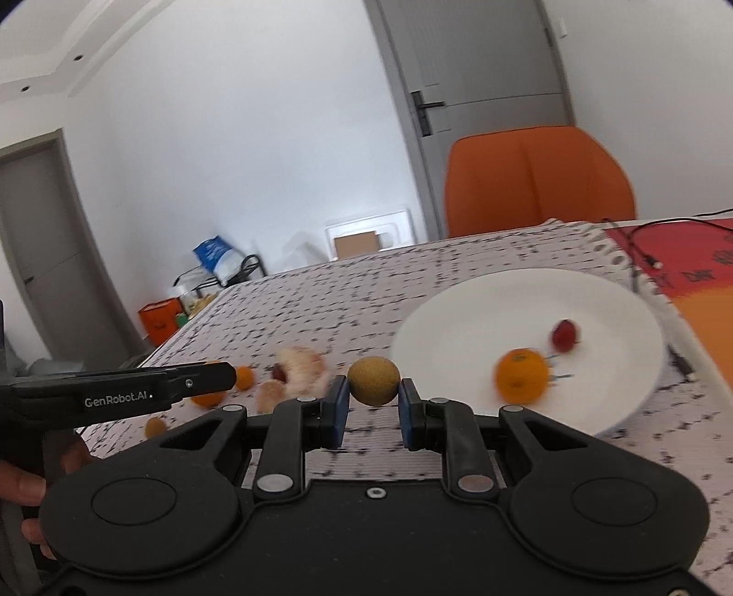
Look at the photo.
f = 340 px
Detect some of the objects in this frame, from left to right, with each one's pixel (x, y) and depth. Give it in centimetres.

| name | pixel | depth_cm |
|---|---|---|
| orange bag | [158, 319] | 223.3 |
| orange fruit | [211, 400] | 30.2 |
| blue white plastic bag | [218, 257] | 188.9 |
| orange fruit | [245, 375] | 32.3 |
| red date fruit | [278, 373] | 30.2 |
| brown cardboard box | [347, 246] | 185.3 |
| white plate | [451, 347] | 28.2 |
| orange chair | [522, 178] | 72.4 |
| orange fruit | [522, 376] | 19.9 |

